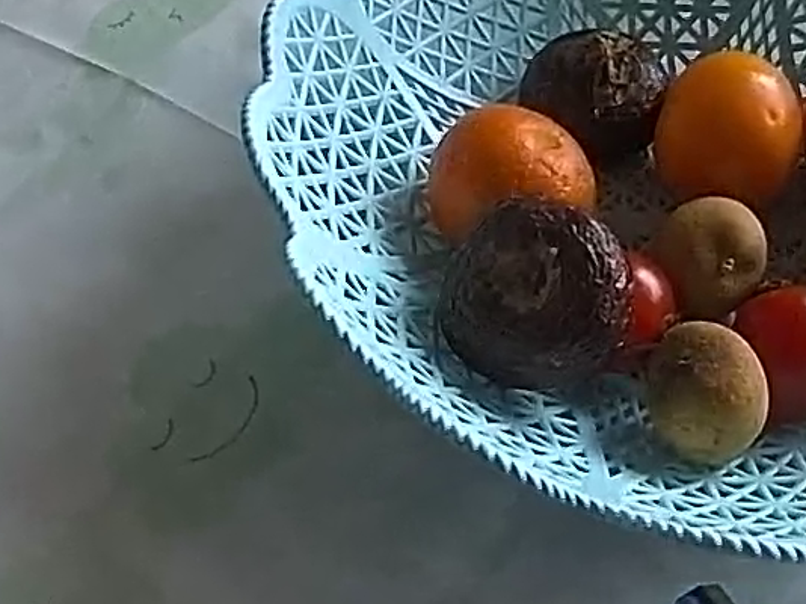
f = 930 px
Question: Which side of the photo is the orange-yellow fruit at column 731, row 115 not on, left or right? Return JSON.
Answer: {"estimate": "left"}

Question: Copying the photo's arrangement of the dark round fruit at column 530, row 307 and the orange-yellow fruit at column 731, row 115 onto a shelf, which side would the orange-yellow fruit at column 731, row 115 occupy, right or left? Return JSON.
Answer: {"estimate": "right"}

